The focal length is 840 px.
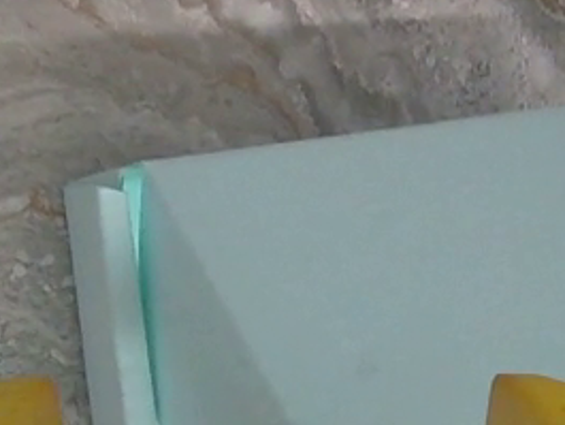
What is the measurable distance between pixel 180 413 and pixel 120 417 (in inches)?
0.62

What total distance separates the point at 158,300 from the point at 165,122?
0.06m

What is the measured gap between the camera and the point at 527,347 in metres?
0.16

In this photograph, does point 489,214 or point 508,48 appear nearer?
point 489,214

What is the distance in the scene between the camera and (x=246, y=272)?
15.5 centimetres

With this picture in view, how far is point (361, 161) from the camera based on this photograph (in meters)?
0.19

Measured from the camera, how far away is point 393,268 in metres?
0.17

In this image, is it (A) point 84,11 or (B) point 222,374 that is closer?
(B) point 222,374

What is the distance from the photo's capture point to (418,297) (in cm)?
16.1

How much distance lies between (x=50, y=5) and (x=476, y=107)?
137 millimetres

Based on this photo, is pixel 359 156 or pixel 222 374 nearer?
pixel 222 374

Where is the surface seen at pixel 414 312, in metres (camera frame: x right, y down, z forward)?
(0.024, 0.018, 0.158)

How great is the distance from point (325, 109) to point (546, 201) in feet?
0.23

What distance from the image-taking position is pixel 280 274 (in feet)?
0.51

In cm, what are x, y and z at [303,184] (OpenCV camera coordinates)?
(0.4, -0.6, 17.6)

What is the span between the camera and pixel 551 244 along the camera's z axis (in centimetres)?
18.3

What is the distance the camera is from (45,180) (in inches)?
7.76

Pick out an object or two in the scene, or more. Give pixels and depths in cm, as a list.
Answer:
- box (485,323): 16.1 cm
